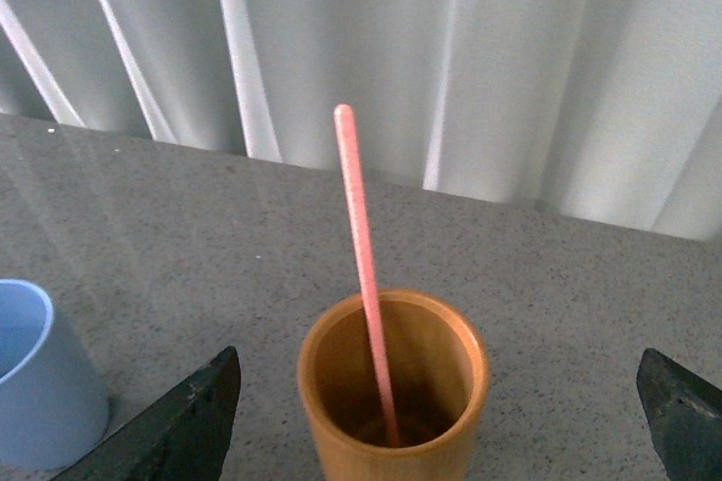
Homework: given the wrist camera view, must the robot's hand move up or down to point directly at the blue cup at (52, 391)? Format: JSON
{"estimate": "down"}
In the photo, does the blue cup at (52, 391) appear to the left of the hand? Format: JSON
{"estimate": true}
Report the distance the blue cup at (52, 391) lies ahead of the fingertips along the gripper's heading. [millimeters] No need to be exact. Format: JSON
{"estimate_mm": 108}
